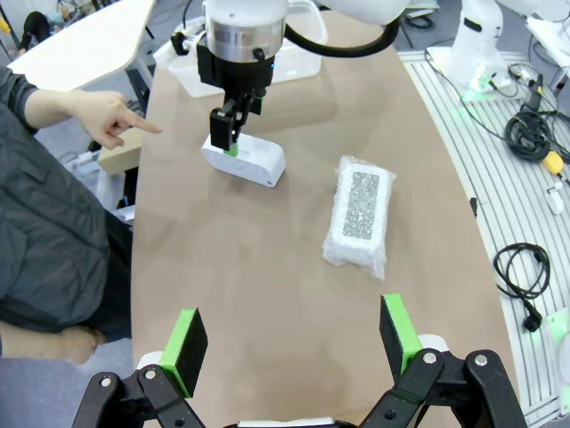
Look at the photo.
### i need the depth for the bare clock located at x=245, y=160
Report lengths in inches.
19.7 inches

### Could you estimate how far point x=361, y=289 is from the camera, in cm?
46.7 centimeters

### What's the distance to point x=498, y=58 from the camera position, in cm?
68.3 centimeters

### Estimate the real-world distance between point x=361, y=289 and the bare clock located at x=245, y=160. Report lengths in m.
0.265 meters

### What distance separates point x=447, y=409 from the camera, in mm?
373 millimeters

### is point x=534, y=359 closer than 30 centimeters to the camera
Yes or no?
no

